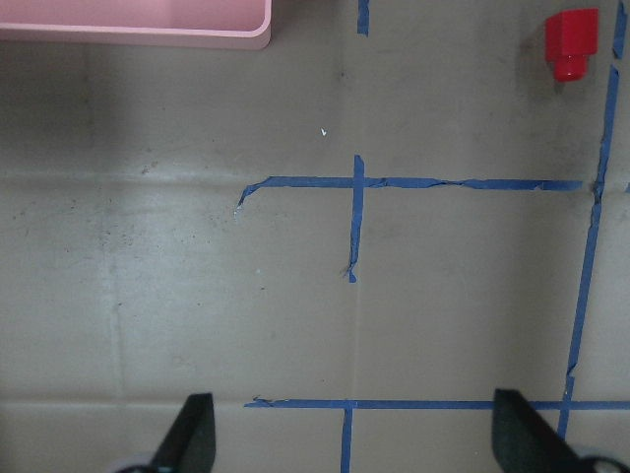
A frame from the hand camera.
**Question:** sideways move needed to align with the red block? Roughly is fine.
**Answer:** right by 21cm

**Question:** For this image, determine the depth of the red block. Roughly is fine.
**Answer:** 39cm

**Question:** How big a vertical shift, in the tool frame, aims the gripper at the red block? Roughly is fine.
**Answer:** up by 21cm

